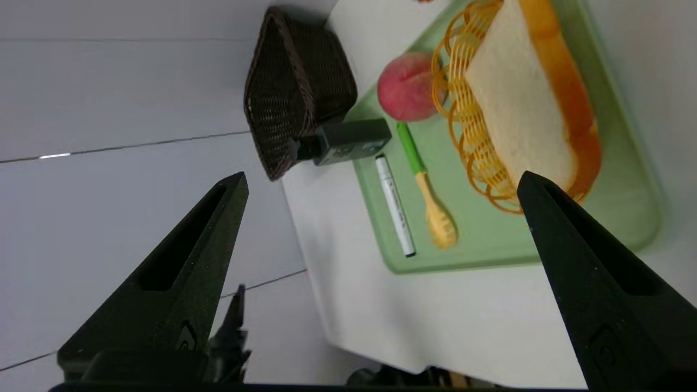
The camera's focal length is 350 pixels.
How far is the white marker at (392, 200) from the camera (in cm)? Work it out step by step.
Real size ≈ 14.9 cm
Edge pixels: (379, 156), (410, 256)
Size in pixels = √((410 - 379)² + (256 - 156)²) = 105 px
Depth = focal length · real size / size in pixels = 350 · 14.9 / 105 = 49.7 cm
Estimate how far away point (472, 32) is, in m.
0.298
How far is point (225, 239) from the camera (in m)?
0.100
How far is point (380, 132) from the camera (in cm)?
48.6
